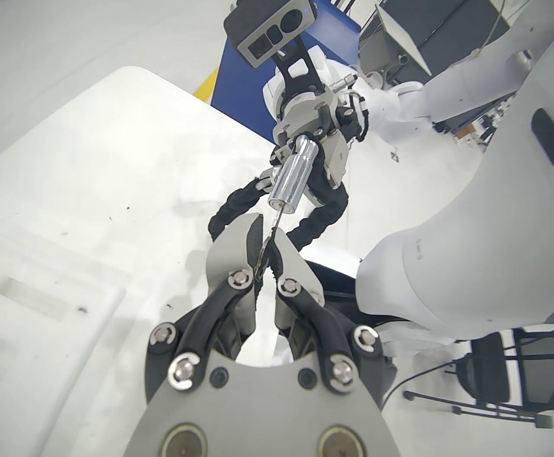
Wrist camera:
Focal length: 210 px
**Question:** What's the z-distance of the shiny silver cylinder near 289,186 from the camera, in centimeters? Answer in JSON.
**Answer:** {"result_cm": 12.0}

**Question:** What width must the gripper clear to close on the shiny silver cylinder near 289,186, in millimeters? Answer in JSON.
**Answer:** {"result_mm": 17}

